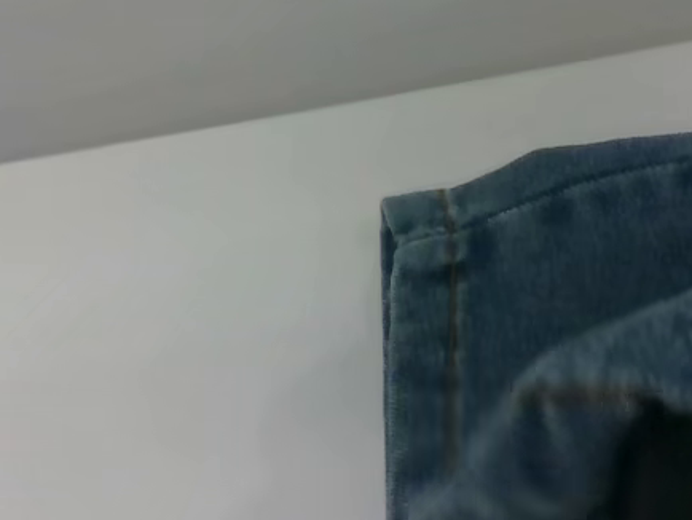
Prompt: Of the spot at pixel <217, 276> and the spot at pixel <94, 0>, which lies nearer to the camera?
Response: The spot at pixel <217, 276> is nearer.

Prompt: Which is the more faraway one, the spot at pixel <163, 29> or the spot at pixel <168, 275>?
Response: The spot at pixel <163, 29>.

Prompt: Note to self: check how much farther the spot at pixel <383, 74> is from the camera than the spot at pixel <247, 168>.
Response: Close to 8cm.

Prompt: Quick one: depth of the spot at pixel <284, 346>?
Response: Roughly 26cm from the viewpoint.

